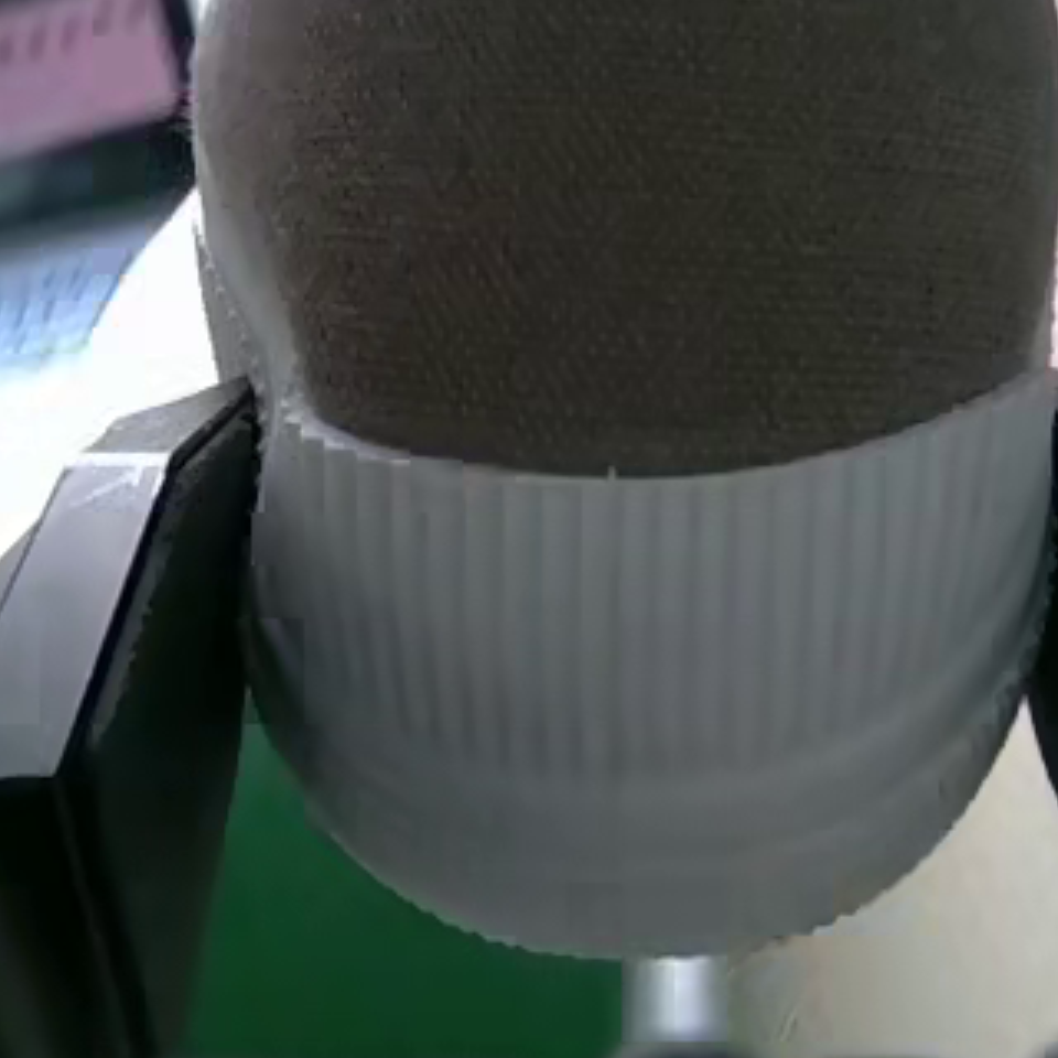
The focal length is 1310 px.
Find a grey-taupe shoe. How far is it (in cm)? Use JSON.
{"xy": [629, 120], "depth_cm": 7.0}
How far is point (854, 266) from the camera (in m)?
0.07
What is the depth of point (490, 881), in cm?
8.1
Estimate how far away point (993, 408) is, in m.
0.07
